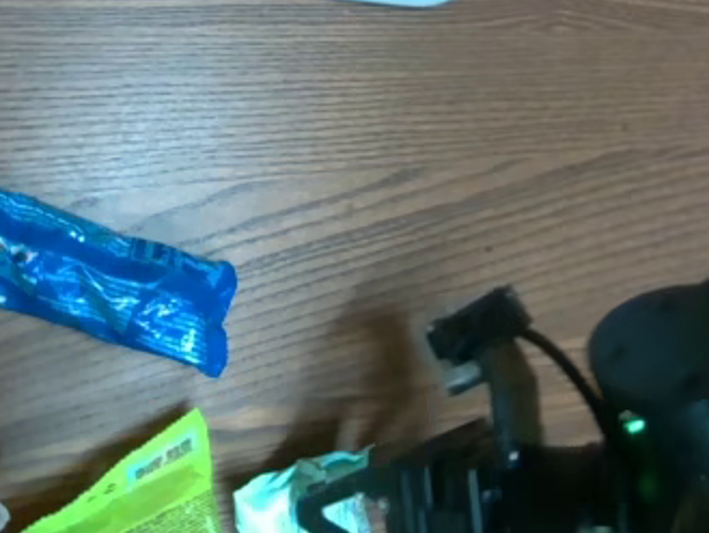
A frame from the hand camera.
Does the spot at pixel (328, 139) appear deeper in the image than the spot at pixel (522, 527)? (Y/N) Y.
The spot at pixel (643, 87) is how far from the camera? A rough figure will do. ~492 mm.
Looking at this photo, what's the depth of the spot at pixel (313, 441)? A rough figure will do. ~394 mm.
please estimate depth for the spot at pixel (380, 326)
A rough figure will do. ~410 mm.
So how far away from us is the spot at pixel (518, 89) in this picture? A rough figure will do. ~446 mm.
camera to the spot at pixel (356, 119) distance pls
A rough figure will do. ~397 mm.
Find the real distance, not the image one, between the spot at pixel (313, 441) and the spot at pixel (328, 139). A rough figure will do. ~169 mm.
